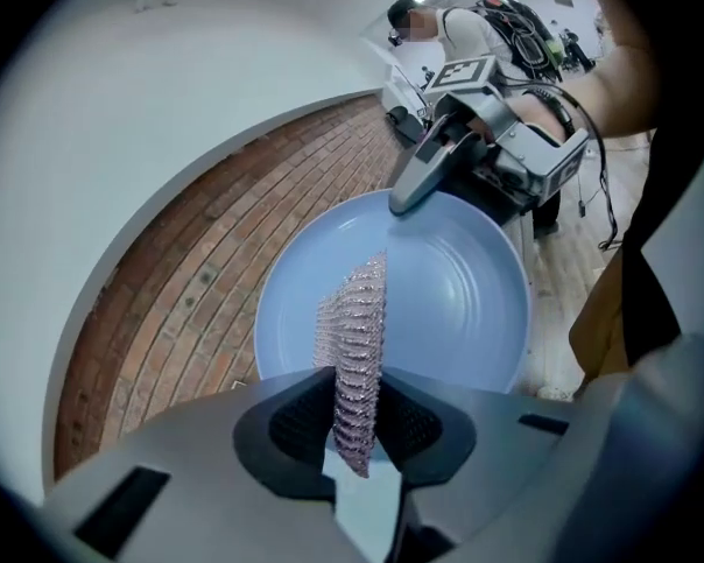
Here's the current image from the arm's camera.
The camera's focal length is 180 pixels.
(1) Compared with the spot at [236, 329], is the spot at [483, 204] farther from the camera? Reply YES or NO.
Solution: NO.
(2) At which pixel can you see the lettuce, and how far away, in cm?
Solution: No lettuce in view.
